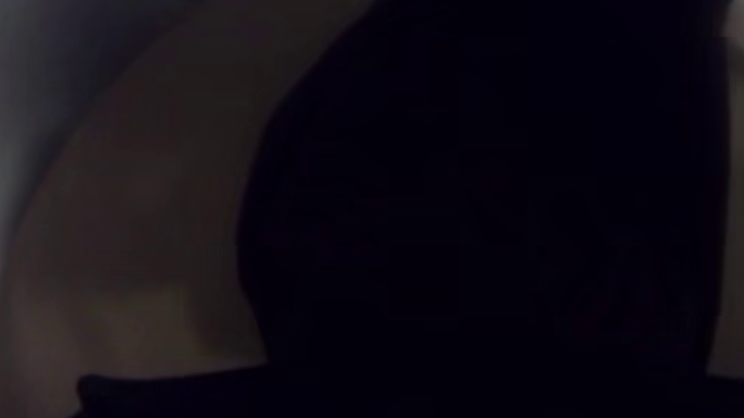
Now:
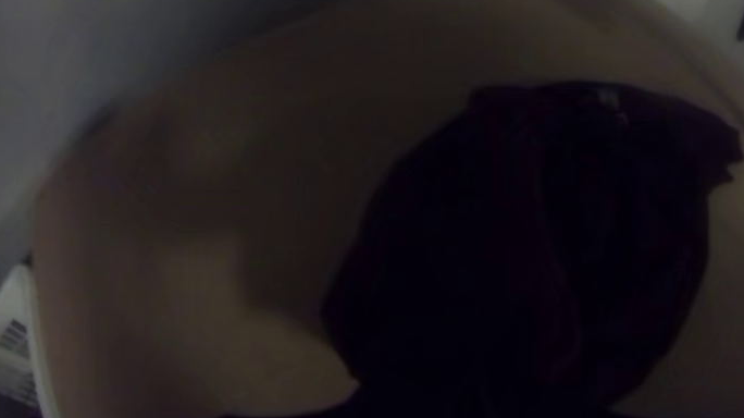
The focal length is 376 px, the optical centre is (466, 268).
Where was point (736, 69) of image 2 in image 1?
out of view
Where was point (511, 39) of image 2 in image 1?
[355, 1]
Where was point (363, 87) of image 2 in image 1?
[182, 158]
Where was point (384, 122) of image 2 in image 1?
[214, 202]
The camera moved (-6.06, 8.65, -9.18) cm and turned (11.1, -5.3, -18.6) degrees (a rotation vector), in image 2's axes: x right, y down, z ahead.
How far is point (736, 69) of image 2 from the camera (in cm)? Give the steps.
Same point in image 1: out of view, so can't triangulate
Depth ≈ 56.9 cm
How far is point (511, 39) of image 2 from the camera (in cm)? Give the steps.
Same point in image 1: (355, 1)
Lens distortion: too large to triangulate
Depth ≈ 42.6 cm
